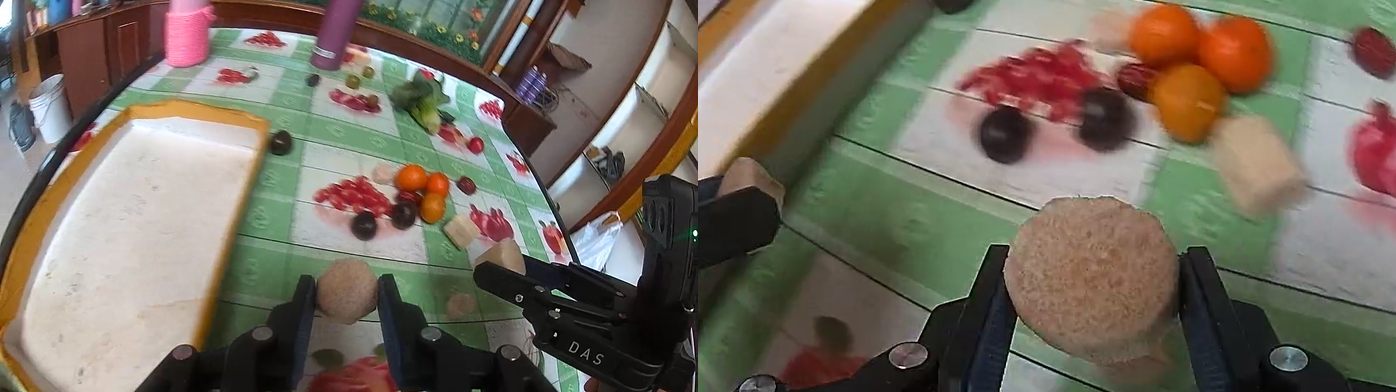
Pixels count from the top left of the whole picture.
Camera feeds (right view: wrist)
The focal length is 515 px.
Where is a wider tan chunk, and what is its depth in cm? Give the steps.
Position in the image: (1093, 267)
Endpoints: (1010, 258), (1176, 299)
Apparent span = √((1176 − 1010)² + (299 − 258)²) = 171 px
Physical span ≈ 3.6 cm
Distance from the camera = focal length × physical span / apparent span = 515 × 3.6 / 171 = 10.8 cm
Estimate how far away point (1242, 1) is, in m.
0.277
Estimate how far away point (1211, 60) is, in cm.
22.3
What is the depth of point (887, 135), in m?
0.261
